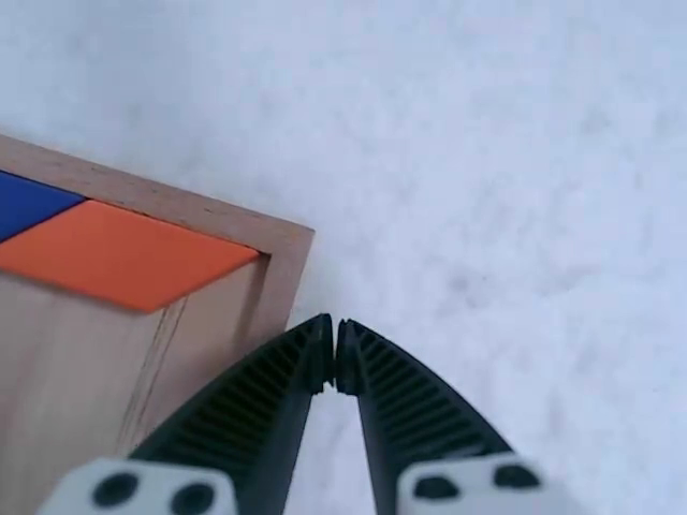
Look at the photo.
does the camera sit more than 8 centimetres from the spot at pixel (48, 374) Yes.
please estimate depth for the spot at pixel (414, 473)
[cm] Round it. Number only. 7
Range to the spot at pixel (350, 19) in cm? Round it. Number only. 15
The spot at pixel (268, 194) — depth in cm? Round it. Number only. 14
